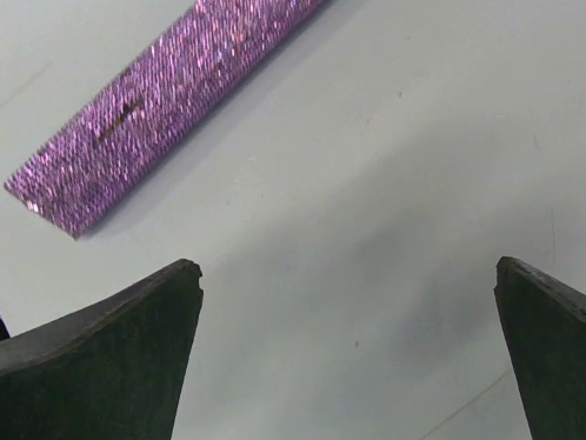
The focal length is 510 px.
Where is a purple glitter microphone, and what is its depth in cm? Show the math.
Pixel: (118, 138)
Endpoints: (168, 29), (228, 93)
Apparent size = sqrt((228 - 168)^2 + (93 - 29)^2) = 88 px
Real size ≈ 3.8 cm
Distance from the camera = focal length * real size / apparent size = 510 * 3.8 / 88 = 22.0 cm
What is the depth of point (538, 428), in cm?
11.8
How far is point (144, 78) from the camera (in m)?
0.218
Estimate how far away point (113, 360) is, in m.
0.094
